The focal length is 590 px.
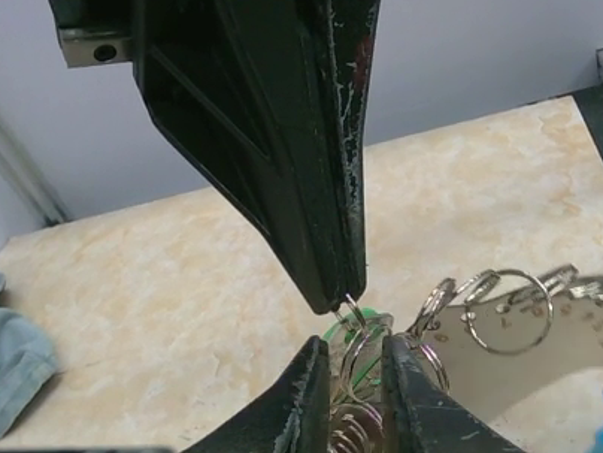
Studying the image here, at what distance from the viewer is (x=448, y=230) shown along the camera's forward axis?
0.460 meters

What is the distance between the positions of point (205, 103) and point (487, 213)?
0.356 meters

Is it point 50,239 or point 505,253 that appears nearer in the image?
point 505,253

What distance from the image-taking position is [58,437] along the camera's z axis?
1.420 feet

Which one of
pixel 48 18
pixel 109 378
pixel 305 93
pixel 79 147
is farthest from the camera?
pixel 79 147

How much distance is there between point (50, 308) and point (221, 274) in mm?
197

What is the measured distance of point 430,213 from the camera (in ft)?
1.604

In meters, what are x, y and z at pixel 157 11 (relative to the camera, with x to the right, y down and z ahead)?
(-0.034, -0.051, 0.146)

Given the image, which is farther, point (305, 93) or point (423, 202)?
point (423, 202)

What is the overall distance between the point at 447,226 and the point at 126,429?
0.939ft

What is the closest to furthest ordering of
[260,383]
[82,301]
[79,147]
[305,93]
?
[305,93]
[260,383]
[82,301]
[79,147]

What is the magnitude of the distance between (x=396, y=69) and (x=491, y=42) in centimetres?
10.6

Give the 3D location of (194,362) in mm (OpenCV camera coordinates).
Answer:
(-81, 104, 445)

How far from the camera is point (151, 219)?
68.7cm

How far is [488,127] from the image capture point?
0.573 meters

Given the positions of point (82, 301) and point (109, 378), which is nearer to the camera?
point (109, 378)

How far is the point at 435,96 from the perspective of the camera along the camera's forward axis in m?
0.669

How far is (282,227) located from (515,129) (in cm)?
46.0

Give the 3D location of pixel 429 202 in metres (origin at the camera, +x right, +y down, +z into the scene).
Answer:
(0.111, -0.020, 0.503)

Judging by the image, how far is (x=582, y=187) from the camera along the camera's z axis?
1.447 feet

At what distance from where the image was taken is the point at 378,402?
0.513 ft

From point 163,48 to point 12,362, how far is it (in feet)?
1.396

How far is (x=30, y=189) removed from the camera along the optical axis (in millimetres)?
825
